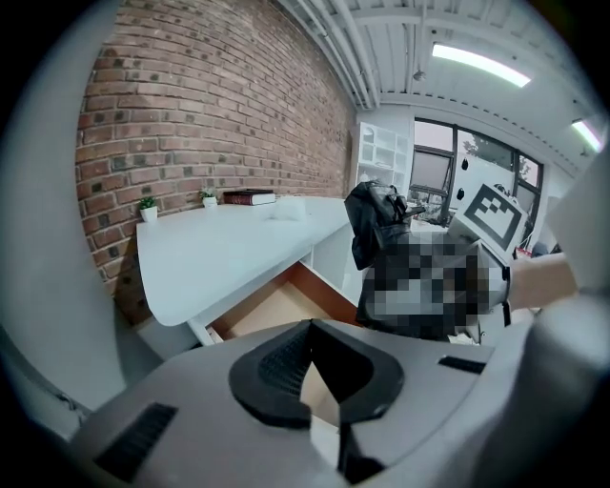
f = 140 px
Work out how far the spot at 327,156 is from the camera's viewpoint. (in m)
About 1.532 m.
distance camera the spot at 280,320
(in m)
Close to 0.346 m.
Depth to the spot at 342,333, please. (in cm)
The camera is 8.2 cm from the spot at 342,333.
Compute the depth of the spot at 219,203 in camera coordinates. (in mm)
About 637 mm.
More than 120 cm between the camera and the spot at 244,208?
No
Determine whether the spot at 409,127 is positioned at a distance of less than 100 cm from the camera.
No
